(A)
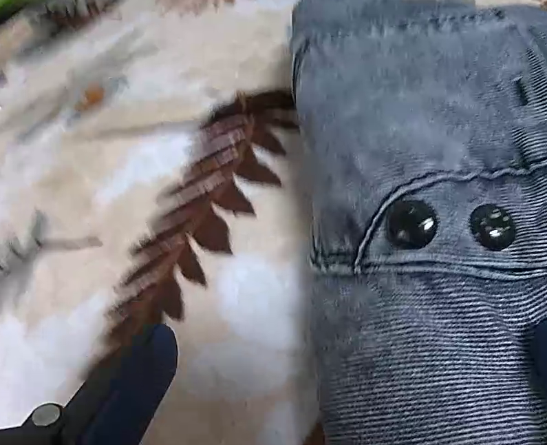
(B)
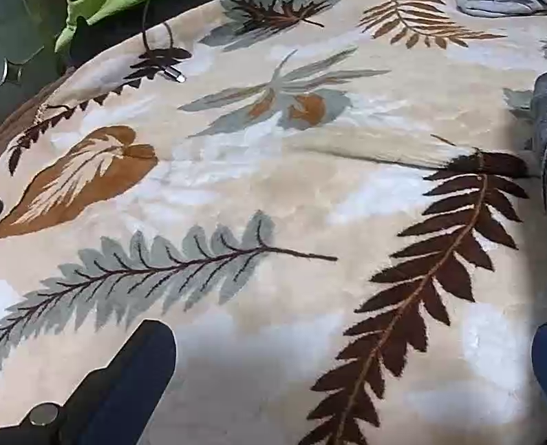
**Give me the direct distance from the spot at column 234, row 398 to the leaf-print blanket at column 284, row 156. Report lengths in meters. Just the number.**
0.158

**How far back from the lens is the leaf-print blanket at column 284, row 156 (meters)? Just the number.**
0.275

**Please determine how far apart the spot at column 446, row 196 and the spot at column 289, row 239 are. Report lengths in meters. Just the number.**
0.093

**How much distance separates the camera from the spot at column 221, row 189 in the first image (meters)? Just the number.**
0.204

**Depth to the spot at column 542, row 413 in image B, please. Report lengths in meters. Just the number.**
0.134

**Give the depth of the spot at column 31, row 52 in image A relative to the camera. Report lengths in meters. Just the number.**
0.414

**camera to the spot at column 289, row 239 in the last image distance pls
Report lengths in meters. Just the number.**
0.228

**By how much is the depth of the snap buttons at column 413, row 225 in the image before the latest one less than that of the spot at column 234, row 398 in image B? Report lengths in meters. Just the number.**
0.063

